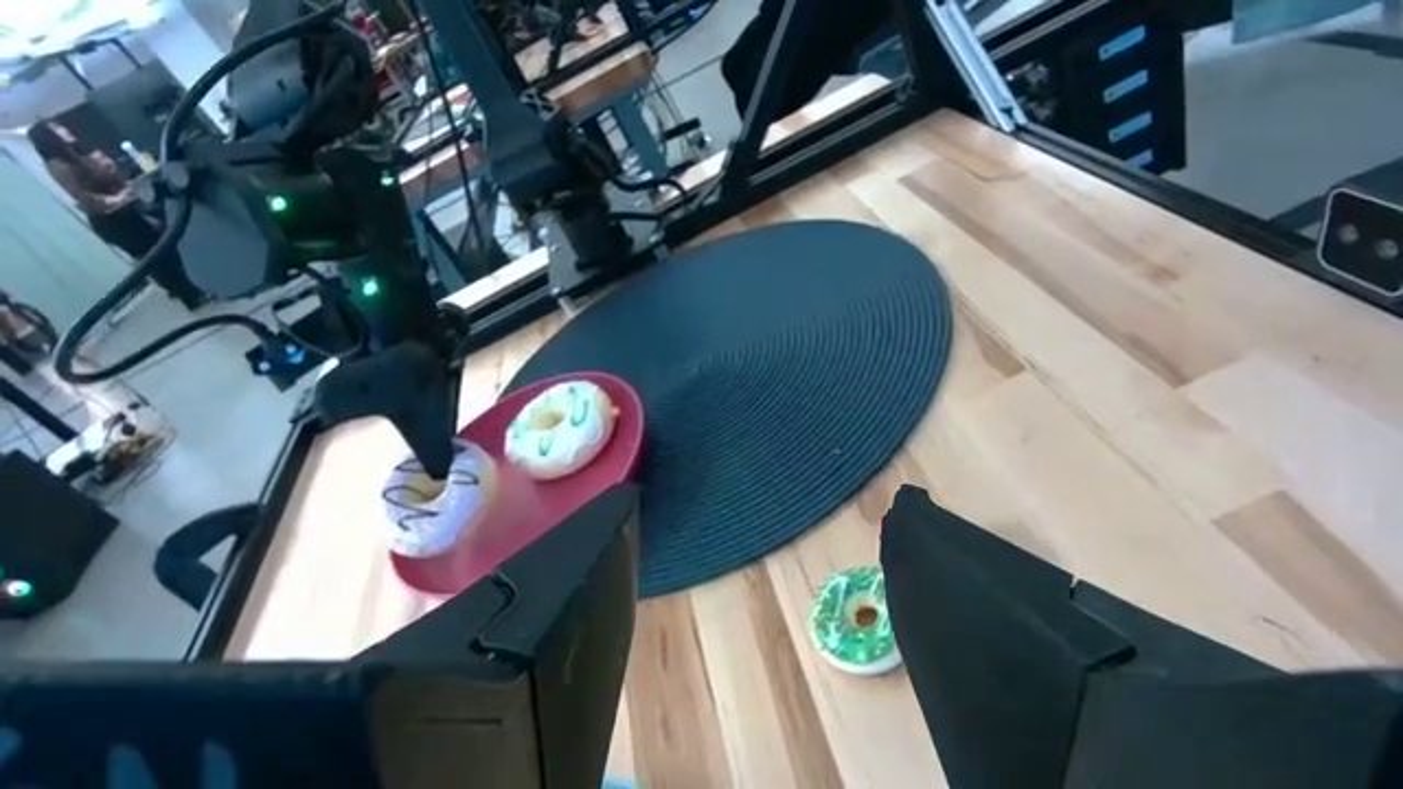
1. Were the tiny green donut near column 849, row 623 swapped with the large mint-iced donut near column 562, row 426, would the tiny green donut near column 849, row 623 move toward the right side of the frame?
no
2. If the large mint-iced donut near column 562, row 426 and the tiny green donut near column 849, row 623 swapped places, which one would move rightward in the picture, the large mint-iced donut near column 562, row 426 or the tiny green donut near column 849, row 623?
the large mint-iced donut
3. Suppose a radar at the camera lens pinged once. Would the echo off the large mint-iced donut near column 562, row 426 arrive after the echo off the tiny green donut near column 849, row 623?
yes
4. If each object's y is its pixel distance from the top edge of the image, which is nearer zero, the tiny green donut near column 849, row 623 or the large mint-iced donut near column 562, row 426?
the large mint-iced donut
